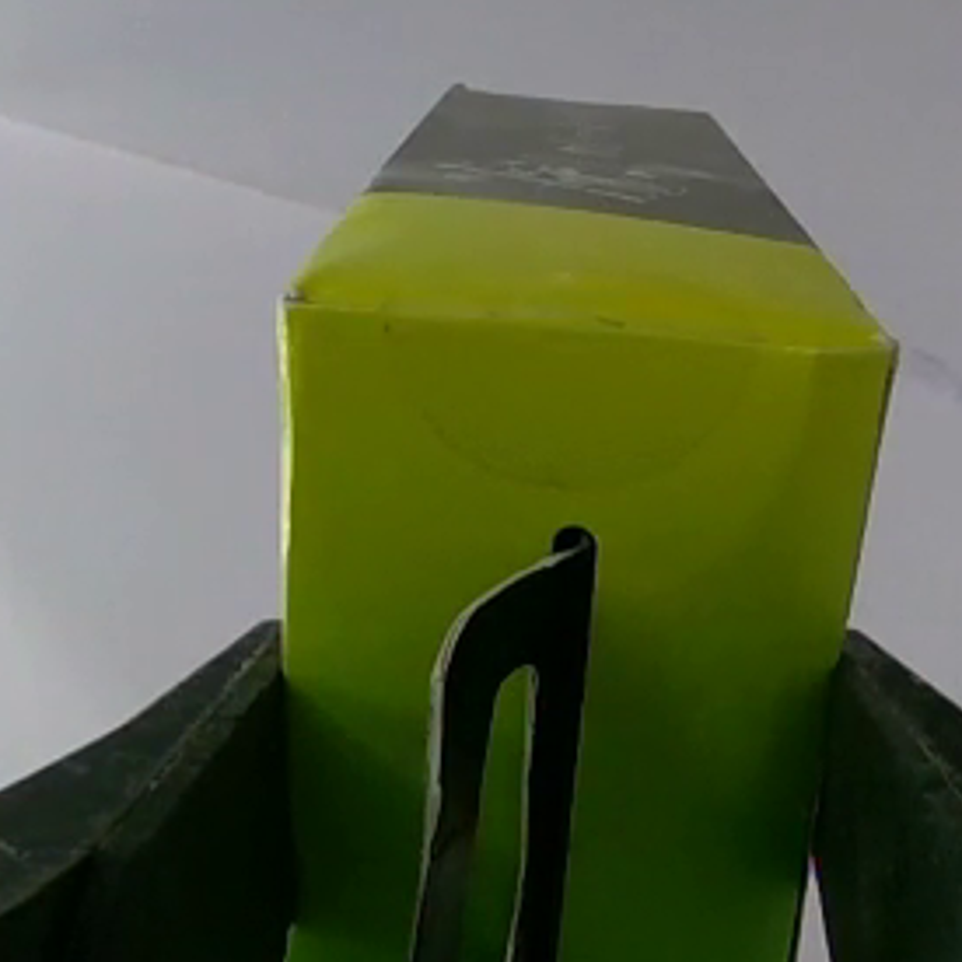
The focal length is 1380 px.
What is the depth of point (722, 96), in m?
0.814
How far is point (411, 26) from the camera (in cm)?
82.2
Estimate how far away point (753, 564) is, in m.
0.124
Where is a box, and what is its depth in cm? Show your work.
Pixel: (589, 390)
Edges: (288, 618), (836, 643)
Size in the image = √((836 - 288)² + (643 - 618)²) = 549 px
Real size ≈ 5.0 cm
Depth = focal length × real size / size in the image = 1380 × 5.0 / 549 = 12.6 cm
